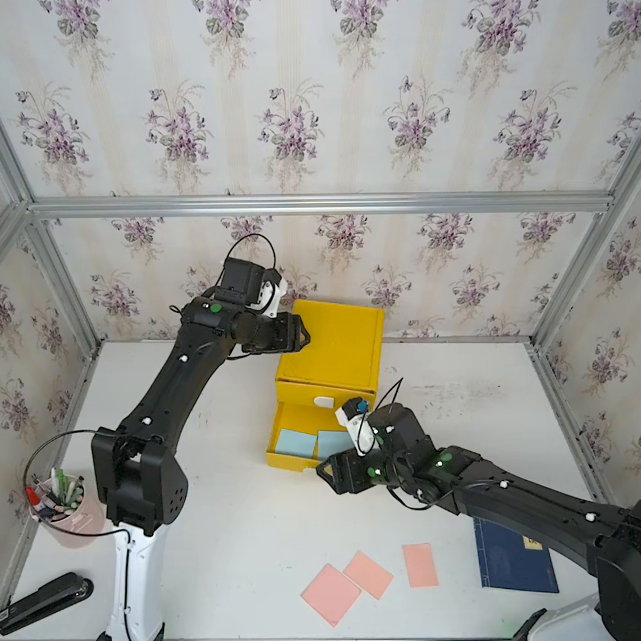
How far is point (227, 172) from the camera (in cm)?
94.5
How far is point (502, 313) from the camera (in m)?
1.231
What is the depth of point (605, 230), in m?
1.006
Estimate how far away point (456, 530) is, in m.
0.906
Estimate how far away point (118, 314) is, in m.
1.204
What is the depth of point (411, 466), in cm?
65.6
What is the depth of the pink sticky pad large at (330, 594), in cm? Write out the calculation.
True size ~ 8.1 cm
Endpoints: (314, 610), (347, 577)
Size in pixels = sqrt((347 - 314)**2 + (610 - 577)**2) = 47 px
Focal length ~ 470 px
Depth = focal length * true size / size in pixels = 470 * 8.1 / 47 = 81.0 cm
